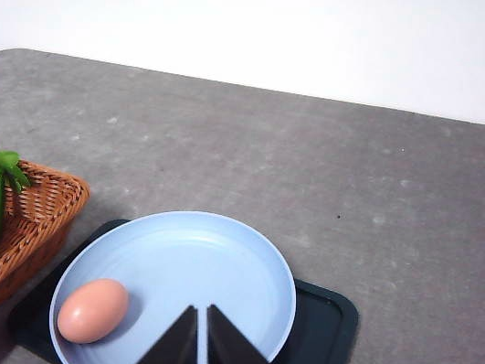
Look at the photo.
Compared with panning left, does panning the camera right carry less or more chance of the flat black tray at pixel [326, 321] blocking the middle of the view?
more
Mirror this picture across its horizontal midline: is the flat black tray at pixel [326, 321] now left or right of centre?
right
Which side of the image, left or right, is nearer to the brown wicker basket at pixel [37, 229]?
left
